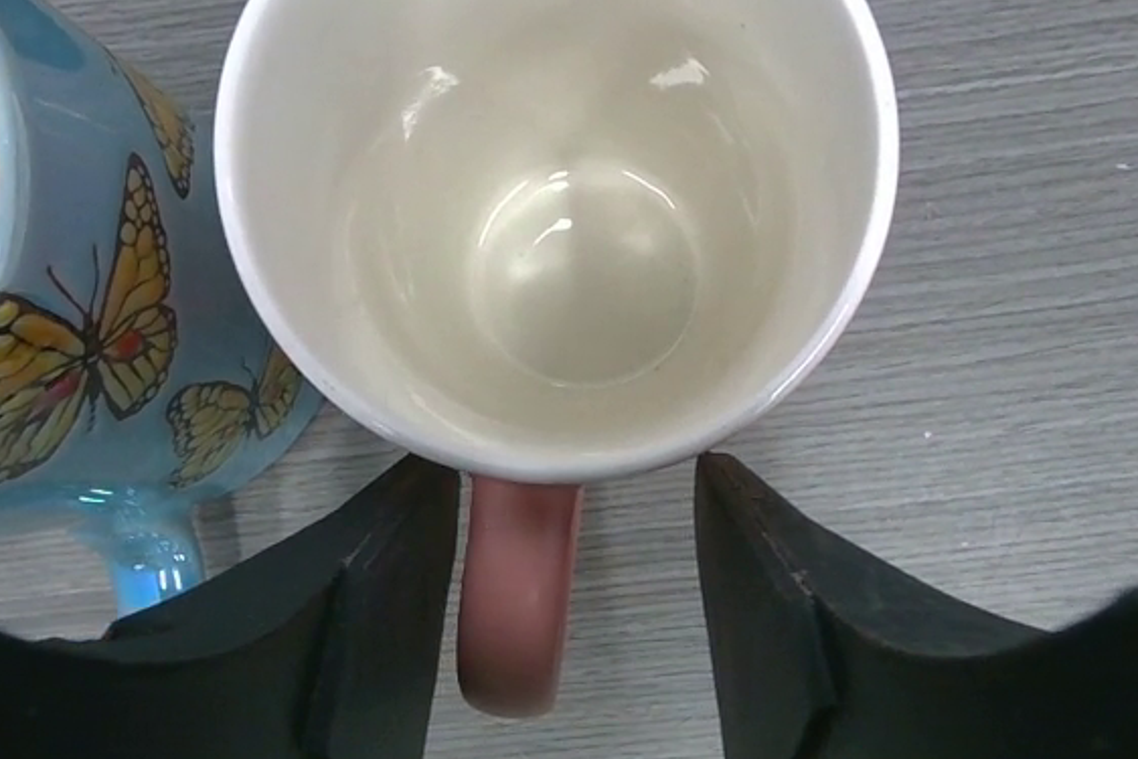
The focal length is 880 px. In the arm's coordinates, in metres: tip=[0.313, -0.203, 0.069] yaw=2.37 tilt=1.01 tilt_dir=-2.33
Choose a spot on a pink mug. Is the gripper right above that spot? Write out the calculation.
Pink mug: at (626, 81)
Where the gripper would land: (568, 473)
Gap right in the picture ≈ 0.010 m
Gap up in the picture ≈ 0.068 m
Picture right, in the arm's axes = (cos(yaw), sin(yaw)) = (cos(2.37), sin(2.37)) = (-0.717, 0.697)
Picture up, in the arm's axes = (-sin(yaw), cos(yaw)) = (-0.697, -0.717)
Move = gap right * picture right + gap up * picture up = 0.010 * (-0.717, 0.697) + 0.068 * (-0.697, -0.717) = (-0.055, -0.042) m
Goal = tip + move = (0.313, -0.203) + (-0.055, -0.042) = (0.258, -0.245) m
Length of the move = sqrt((-0.055)^2 + (-0.042)^2) = 0.069 m
Lined up (within 0.02 m)? 0.069 >= 0.02, so no
